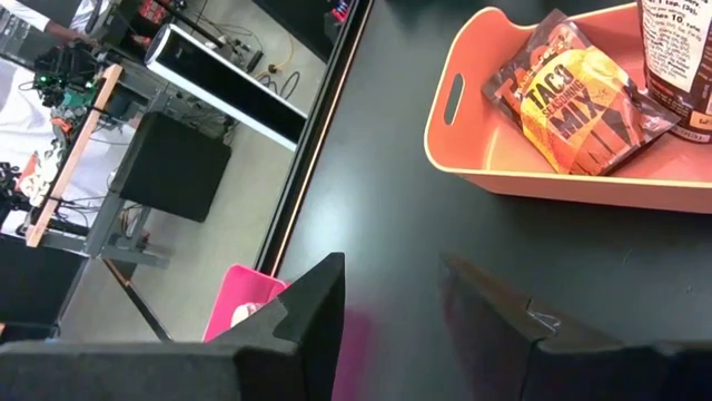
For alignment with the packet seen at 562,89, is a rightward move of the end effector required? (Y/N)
Y
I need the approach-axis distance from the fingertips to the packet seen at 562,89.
Roughly 184 millimeters.
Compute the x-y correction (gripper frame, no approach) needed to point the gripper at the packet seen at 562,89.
Right by 141 millimeters, up by 44 millimeters.
